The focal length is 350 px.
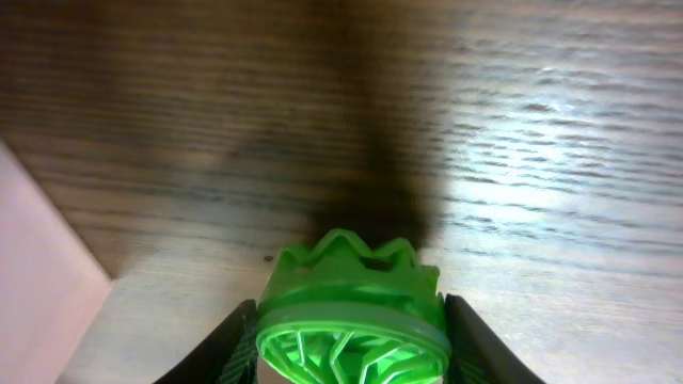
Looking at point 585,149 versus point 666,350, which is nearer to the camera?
point 585,149

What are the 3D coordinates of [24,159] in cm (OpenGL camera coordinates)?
(-8.2, 0.8, -9.0)

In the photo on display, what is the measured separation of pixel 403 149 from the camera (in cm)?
7.8

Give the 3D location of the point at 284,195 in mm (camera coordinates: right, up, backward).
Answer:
(-14, -1, -91)

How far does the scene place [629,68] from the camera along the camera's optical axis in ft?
0.20

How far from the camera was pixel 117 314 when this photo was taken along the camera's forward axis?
15.4 cm

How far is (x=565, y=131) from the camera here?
71 mm

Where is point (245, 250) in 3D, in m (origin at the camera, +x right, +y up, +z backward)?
(-0.029, -0.019, -0.110)

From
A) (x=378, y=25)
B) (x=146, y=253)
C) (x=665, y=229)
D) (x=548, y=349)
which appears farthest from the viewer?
(x=548, y=349)

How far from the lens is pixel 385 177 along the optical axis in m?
0.08

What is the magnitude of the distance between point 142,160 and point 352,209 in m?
0.06

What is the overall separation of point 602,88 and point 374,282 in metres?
0.06

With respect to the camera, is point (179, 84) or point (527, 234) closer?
point (179, 84)

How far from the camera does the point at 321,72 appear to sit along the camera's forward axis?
66 millimetres

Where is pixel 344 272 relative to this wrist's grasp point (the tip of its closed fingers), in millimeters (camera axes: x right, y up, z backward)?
(2, 16, 15)

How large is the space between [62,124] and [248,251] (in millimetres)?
58

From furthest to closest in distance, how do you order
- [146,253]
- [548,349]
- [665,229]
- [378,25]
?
[548,349], [146,253], [665,229], [378,25]

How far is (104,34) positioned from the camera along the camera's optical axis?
6.4cm

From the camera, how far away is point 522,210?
0.289 ft

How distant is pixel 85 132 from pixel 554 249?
0.413 ft

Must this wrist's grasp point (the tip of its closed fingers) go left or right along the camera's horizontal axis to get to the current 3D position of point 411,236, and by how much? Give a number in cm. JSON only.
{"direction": "right", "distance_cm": 2.1}

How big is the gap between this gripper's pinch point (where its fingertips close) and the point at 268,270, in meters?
0.03

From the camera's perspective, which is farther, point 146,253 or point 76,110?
point 146,253

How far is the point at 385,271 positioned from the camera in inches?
3.43

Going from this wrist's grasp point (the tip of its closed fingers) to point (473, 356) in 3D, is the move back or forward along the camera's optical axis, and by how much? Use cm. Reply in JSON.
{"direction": "back", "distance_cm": 3.1}
